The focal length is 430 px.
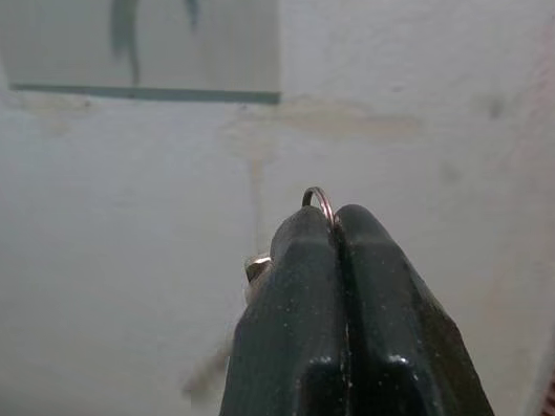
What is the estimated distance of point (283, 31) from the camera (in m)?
0.333

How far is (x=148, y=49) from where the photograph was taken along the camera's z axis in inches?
14.55

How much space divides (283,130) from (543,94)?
8.09 inches

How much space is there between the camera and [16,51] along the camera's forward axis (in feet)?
1.349

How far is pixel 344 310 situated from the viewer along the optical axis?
65 millimetres

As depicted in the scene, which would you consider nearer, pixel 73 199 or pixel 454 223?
pixel 454 223

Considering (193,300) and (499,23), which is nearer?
(499,23)

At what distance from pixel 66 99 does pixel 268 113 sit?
20.8 centimetres

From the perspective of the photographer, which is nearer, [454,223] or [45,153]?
[454,223]

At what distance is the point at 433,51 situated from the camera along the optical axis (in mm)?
312

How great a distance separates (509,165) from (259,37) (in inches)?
8.97

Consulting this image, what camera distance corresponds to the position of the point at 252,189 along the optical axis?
406 millimetres

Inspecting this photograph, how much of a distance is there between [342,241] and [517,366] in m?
0.429

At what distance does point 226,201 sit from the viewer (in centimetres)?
42.1

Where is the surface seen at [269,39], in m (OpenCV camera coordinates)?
(-0.007, -0.137, 0.338)

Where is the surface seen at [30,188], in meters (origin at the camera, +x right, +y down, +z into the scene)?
(-0.281, -0.023, 0.487)

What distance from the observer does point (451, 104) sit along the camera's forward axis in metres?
0.325
